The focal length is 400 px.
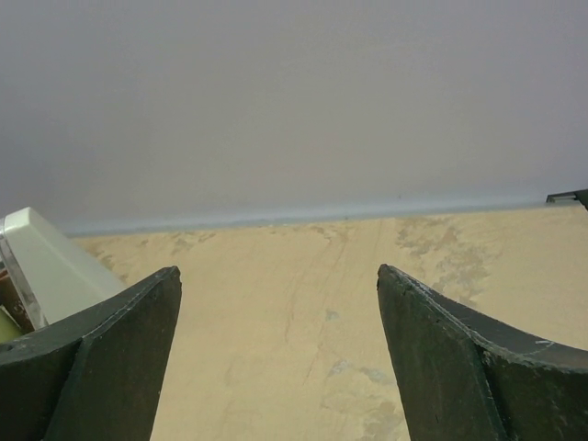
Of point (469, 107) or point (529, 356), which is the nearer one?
point (529, 356)

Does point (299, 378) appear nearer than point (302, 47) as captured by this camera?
Yes

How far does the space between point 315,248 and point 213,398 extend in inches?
9.62

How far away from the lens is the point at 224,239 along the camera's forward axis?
62.4 cm

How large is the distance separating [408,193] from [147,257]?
41.4cm

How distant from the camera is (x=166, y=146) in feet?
1.970

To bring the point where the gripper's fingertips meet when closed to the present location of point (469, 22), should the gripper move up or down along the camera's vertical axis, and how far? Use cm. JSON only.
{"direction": "up", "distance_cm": 24.9}

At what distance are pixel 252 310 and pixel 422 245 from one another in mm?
241

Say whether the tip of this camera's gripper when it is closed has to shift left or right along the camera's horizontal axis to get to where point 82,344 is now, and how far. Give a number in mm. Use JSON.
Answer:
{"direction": "left", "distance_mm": 35}

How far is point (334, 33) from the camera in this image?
473 mm

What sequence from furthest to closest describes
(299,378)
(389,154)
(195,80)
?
(389,154) → (195,80) → (299,378)

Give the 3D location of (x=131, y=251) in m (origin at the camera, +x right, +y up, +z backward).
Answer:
(-0.266, -0.051, -0.644)

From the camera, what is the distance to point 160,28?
493mm

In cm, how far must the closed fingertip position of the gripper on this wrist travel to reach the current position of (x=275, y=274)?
40.0

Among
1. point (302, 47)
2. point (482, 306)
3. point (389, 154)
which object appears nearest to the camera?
point (482, 306)

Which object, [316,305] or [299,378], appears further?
[316,305]

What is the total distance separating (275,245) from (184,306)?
0.156 m

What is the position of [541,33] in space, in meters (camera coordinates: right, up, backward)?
(0.273, 0.206, -0.449)

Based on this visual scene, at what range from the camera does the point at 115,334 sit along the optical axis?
0.089m

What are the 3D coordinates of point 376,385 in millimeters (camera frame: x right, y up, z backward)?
(82, -164, -397)

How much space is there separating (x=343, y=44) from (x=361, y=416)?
40.9 centimetres

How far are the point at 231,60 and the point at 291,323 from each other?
337mm

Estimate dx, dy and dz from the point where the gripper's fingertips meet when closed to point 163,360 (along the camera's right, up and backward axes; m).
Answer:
(-0.034, -0.016, 0.023)

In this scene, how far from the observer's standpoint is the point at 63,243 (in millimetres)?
415

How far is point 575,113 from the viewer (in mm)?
500

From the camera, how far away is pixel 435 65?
1.588 ft

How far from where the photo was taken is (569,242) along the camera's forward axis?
19.69 inches
